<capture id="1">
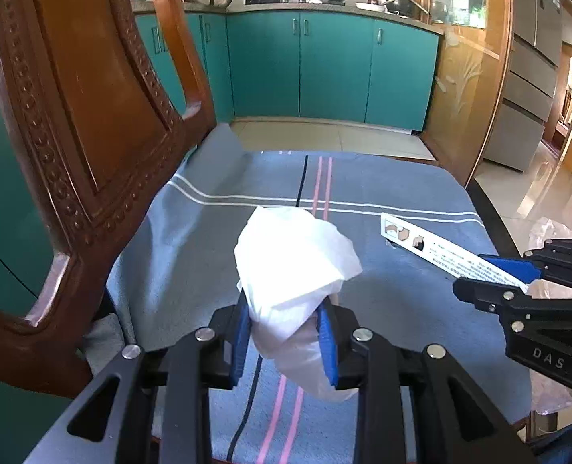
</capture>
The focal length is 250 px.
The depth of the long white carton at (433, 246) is 147mm.
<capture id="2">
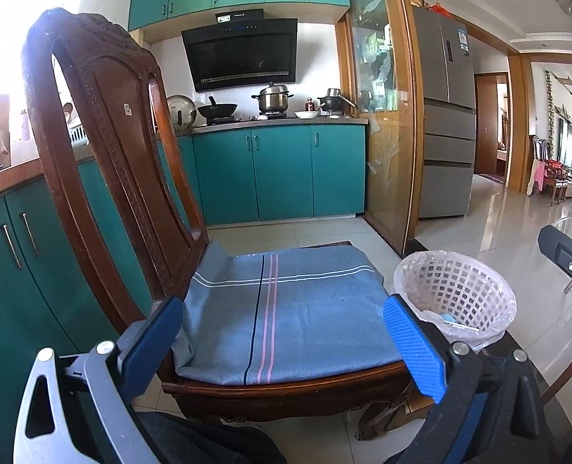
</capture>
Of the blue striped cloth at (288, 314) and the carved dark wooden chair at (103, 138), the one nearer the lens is the carved dark wooden chair.
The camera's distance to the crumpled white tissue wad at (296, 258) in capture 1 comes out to 85mm.
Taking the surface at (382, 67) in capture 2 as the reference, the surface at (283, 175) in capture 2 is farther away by 496mm.
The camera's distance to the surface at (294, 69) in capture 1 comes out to 1207mm.
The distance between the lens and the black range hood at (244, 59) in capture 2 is 1638mm.
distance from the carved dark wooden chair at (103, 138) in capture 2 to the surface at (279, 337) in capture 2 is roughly 419mm
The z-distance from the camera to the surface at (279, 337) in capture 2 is 389mm.
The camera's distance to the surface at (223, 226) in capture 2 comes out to 1873mm.
